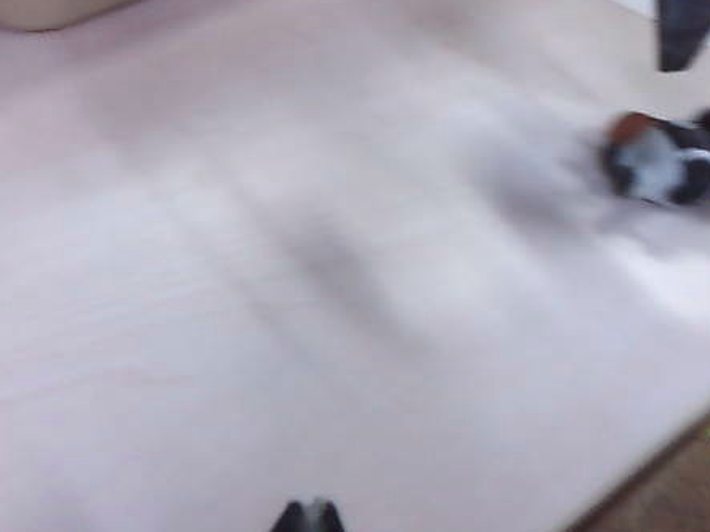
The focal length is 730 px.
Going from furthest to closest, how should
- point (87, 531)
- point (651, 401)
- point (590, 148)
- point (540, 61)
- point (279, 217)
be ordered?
point (540, 61)
point (590, 148)
point (279, 217)
point (651, 401)
point (87, 531)

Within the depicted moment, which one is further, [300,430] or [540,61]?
[540,61]

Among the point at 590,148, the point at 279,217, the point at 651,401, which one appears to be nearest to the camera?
the point at 651,401

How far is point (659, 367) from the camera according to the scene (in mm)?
196

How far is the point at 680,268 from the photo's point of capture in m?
0.218

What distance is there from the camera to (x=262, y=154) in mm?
239

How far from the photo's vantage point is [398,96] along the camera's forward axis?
26.1 centimetres

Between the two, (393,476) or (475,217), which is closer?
(393,476)

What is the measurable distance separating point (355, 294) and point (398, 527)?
0.213 feet

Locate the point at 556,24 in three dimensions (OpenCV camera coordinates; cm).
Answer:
(8.3, -10.0, 29.4)

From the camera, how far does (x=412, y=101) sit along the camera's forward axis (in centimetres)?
25.9

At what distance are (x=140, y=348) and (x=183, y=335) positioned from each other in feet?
0.037

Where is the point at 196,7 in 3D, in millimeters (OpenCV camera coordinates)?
(-63, -102, 287)

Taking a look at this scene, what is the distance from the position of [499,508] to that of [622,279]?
82 mm

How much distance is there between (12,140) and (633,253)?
199mm

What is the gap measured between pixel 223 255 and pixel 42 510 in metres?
0.079

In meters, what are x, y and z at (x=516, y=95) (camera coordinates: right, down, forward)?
(0.060, -0.063, 0.265)

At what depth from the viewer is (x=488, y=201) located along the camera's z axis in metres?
0.231

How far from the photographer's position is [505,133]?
0.251 metres

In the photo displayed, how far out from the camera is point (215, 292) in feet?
0.673

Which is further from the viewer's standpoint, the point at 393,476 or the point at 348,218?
the point at 348,218

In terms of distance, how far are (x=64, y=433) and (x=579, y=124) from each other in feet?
0.627

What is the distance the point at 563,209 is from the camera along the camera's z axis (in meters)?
0.231
